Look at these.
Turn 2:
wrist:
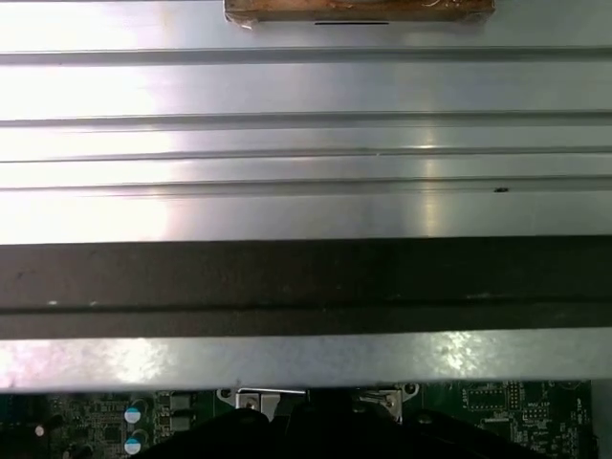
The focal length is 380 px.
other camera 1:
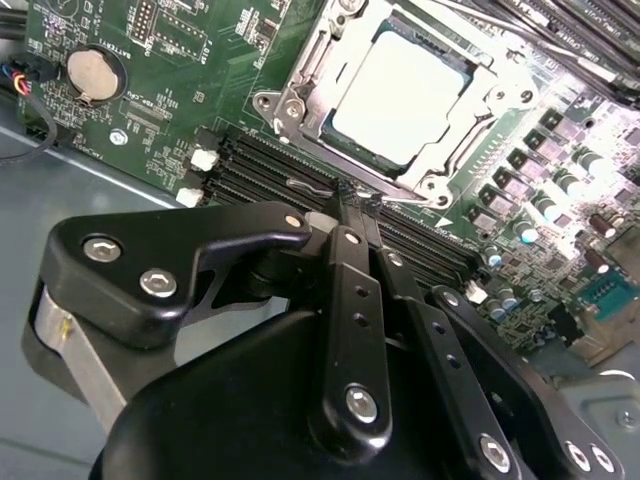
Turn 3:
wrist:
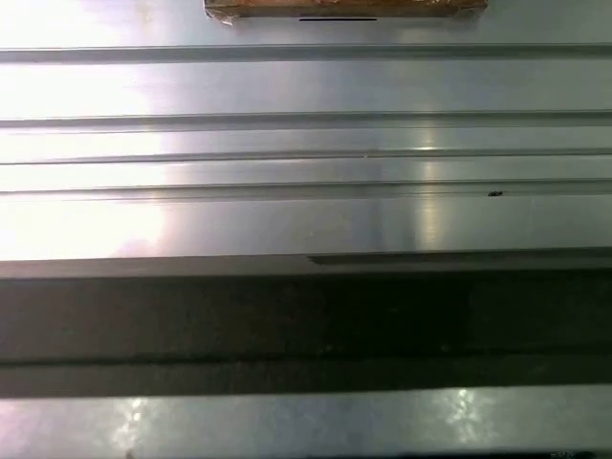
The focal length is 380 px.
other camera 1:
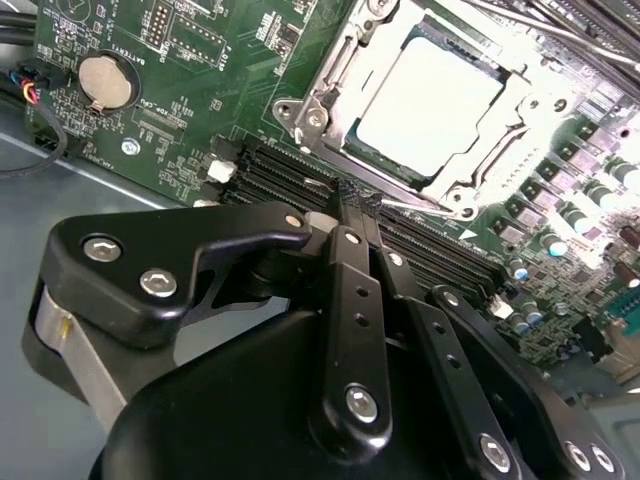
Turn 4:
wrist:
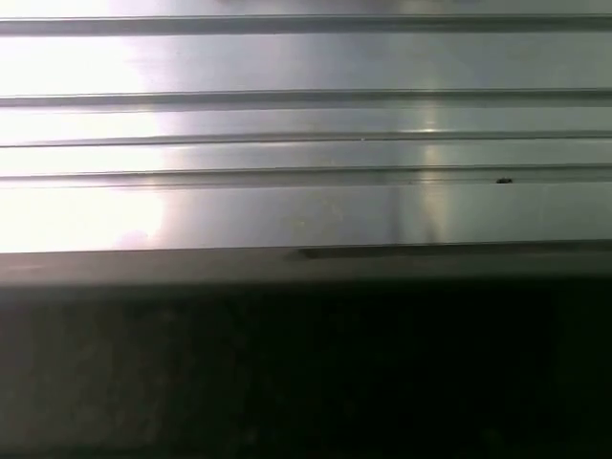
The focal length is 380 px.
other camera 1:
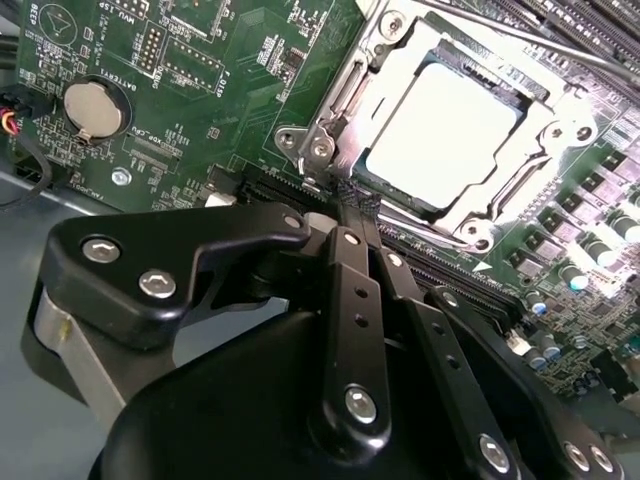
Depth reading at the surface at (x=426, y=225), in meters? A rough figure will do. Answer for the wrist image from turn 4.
0.21

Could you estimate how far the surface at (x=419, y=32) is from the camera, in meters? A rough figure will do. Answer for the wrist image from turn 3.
0.22

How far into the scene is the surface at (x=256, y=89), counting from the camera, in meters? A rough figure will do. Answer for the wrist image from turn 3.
0.21

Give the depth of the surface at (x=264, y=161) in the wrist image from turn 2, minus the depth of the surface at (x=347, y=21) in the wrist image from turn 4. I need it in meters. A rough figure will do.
0.03

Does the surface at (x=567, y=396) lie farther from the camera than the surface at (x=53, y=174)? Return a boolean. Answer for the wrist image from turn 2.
False

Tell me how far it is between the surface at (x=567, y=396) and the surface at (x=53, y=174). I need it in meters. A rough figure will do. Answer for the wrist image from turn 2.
0.31

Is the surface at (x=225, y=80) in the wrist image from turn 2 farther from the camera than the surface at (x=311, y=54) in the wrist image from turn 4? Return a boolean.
True

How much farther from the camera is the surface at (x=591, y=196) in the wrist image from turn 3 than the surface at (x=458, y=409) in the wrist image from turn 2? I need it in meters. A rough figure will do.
0.03

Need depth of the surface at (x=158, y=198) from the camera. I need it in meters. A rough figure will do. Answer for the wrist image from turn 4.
0.20

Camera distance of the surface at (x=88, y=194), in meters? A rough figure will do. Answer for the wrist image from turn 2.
0.23

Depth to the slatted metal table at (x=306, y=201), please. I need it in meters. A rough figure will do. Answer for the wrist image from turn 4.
0.20

